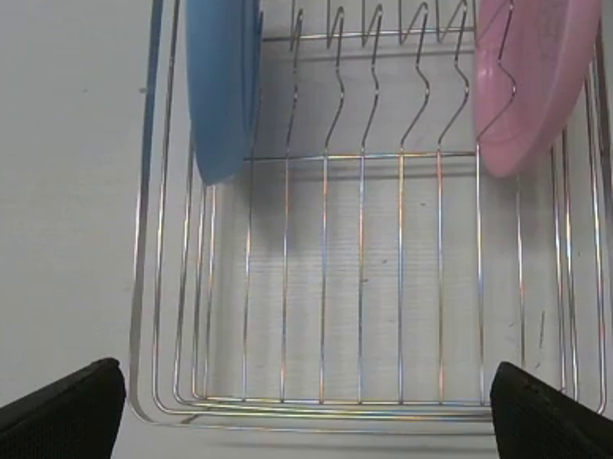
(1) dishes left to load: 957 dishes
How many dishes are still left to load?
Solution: There are 957 dishes left to load.
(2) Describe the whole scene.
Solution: A metal wire dish rack sits on a pale surface, seen from above. A blue plate stands at its upper left and a pink plate at its upper right, with the rest of the rack empty. Two dark gripper fingers show at the lower corners.
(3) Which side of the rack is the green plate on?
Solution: There is no green plate; the rack holds a blue plate on the left and a pink one on the right.
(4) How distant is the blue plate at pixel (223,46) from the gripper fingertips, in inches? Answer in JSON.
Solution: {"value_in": 10.5}
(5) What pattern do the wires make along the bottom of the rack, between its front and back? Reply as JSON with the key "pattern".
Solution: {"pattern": "parallel lines"}
